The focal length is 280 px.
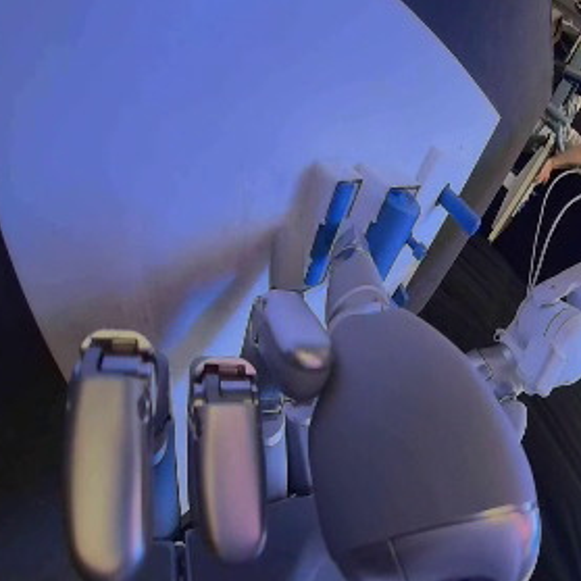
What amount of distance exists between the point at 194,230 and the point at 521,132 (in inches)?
22.41

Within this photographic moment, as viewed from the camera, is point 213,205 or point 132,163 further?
point 213,205

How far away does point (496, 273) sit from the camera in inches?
71.03

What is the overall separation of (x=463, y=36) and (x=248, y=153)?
0.483 feet

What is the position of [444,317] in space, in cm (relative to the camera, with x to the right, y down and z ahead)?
(79.2, 10.1, 130.0)

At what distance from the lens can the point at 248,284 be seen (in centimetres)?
13.4

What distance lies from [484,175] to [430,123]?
0.283m

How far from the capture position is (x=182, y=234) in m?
0.094

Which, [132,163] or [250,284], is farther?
[250,284]

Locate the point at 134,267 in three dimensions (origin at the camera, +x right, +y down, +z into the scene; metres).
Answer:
(-0.052, -0.007, 0.087)

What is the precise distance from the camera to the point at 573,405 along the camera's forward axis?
1306 millimetres

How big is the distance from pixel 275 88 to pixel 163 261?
6.0cm

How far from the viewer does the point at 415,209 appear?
14.4 centimetres

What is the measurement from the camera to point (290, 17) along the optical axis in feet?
0.237

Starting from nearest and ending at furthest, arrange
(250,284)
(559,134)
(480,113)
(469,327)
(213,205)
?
(213,205), (250,284), (480,113), (559,134), (469,327)

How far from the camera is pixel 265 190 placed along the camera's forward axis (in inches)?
4.27

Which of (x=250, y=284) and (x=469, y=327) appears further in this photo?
(x=469, y=327)

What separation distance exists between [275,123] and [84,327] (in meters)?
0.086

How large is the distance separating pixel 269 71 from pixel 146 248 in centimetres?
5.9

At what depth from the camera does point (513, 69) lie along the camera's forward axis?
19.6 centimetres

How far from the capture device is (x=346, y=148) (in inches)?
4.89

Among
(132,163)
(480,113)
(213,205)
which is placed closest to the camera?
(132,163)

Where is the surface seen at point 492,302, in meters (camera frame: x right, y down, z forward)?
(1.332, 0.038, 1.548)
